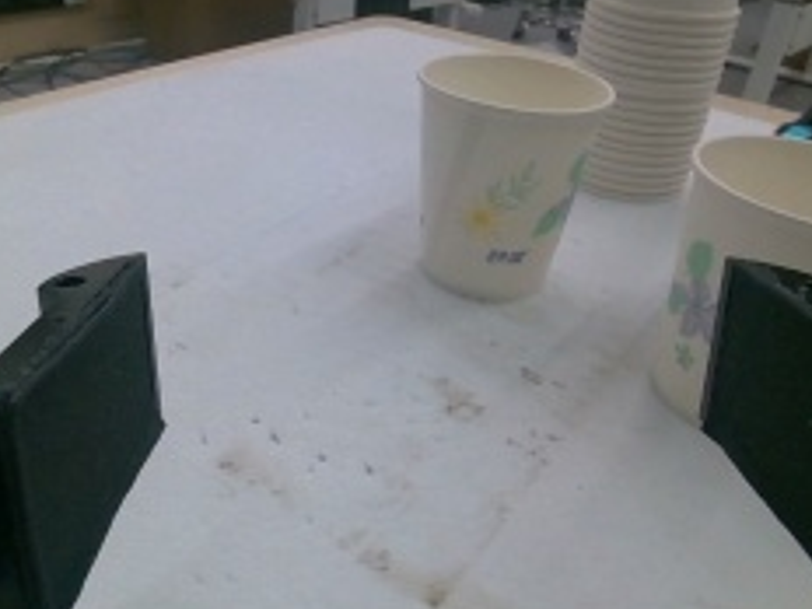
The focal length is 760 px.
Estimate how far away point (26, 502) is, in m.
0.07
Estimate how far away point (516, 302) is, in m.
0.30
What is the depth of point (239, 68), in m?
0.55
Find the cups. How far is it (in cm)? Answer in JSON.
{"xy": [509, 173], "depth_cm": 26.6}
